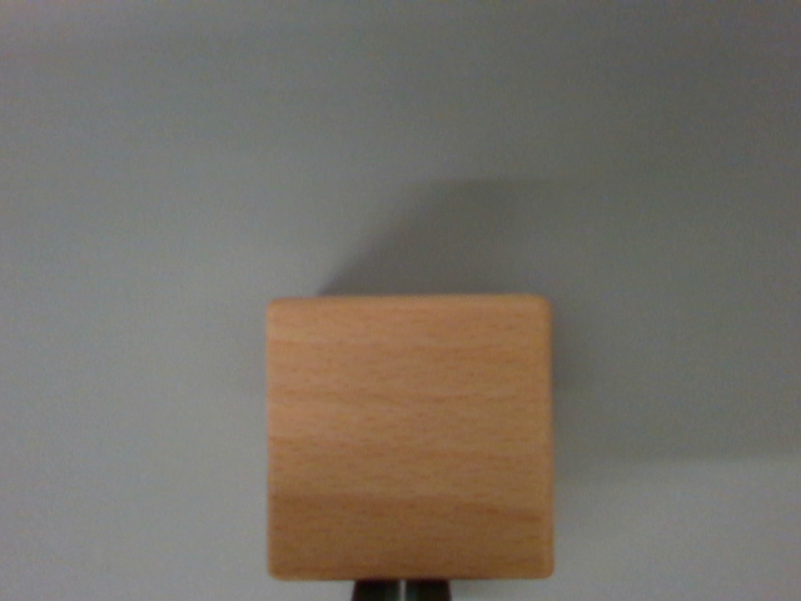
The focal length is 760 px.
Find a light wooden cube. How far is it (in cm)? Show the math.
Position in the image: (409, 437)
Opposite edges: (268, 437), (551, 437)
Size in the image = 551 - 268 = 283 px
Actual size ≈ 4.3 cm
Distance = focal length × actual size / size in the image = 760 × 4.3 / 283 = 11.5 cm
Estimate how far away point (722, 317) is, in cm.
15.5
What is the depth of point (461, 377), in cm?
11.6
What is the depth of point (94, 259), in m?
0.16
